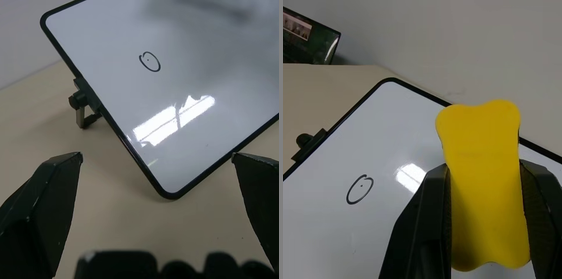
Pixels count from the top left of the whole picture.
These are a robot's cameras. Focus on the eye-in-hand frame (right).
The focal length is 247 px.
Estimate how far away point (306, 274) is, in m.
0.148
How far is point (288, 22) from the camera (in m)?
0.768
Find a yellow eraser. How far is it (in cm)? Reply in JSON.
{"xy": [483, 181], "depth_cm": 9.3}
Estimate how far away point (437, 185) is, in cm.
8.0
